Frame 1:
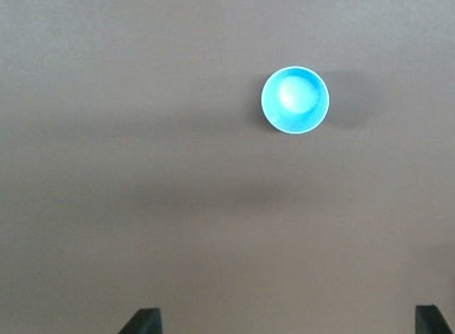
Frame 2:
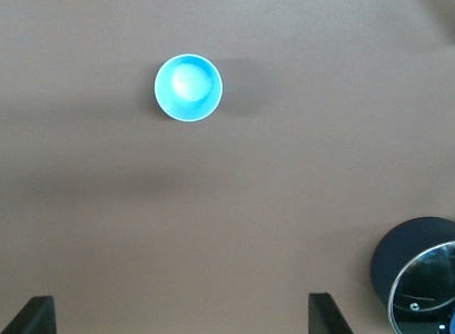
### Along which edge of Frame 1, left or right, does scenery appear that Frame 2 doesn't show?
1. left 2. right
1.

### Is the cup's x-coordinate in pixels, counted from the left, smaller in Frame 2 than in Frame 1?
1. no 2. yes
2.

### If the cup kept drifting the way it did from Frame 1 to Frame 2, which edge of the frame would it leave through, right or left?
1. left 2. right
1.

